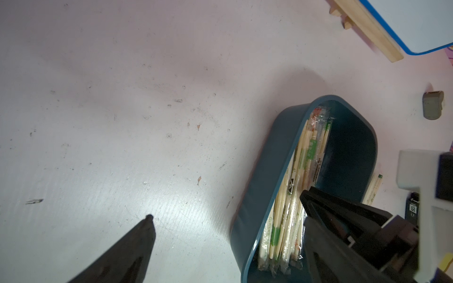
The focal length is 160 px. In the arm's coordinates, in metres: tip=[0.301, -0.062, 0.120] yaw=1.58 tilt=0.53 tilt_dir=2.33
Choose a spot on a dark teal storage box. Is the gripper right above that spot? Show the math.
Dark teal storage box: at (351, 148)
Where the gripper would land: (192, 173)
Offset right in the picture: about 0.249 m
Offset up in the picture: about 0.016 m
Picture right, in the arm's axes = (cos(yaw), sin(yaw)) = (cos(1.58), sin(1.58)) = (-0.009, 1.000)
Picture up, in the arm's axes = (-sin(yaw), cos(yaw)) = (-1.000, -0.009)
Move = offset right * picture right + offset up * picture up = 0.249 * (-0.009, 1.000) + 0.016 * (-1.000, -0.009) = (-0.018, 0.249) m
Target = tip + move = (0.301, -0.062) + (-0.018, 0.249) = (0.283, 0.187) m
Distance to move = sqrt((-0.018)^2 + 0.249^2) = 0.250 m
Lined up (within 0.02 m)? 0.250 >= 0.02, so no
